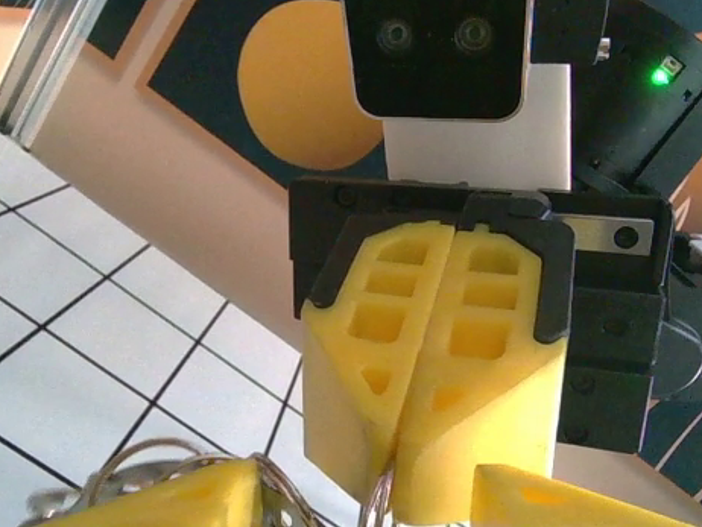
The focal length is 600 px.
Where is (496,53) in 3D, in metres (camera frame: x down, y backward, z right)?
(-0.048, -0.136, 0.033)

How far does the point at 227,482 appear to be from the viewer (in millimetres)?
81

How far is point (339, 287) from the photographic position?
12.3cm

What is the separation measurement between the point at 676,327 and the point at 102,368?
39.2 cm

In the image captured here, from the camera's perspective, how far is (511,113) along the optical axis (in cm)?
14.4

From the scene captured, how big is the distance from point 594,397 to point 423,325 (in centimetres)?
7.3

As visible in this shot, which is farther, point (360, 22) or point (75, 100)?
point (75, 100)

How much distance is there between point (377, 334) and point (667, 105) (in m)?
0.155

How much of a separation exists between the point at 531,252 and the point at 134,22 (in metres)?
0.629

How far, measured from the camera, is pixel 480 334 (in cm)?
11.1

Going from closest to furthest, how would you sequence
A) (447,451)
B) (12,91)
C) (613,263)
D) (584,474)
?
(447,451) → (613,263) → (12,91) → (584,474)

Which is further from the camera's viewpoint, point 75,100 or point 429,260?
point 75,100

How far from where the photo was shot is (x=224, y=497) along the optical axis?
0.253 feet

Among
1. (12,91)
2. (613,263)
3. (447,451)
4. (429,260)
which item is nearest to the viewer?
(447,451)

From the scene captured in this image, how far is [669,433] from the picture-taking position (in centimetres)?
73.9

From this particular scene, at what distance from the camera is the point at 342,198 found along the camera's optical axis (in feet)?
0.540

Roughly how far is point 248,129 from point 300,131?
0.058 metres

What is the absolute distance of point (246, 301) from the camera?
738 millimetres

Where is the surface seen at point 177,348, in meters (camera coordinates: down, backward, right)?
(0.075, -0.530, -0.153)

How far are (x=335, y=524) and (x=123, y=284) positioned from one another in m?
0.282

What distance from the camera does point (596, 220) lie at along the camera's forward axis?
156 millimetres

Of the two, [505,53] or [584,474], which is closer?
[505,53]

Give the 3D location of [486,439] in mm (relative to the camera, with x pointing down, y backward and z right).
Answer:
(29, -97, 22)
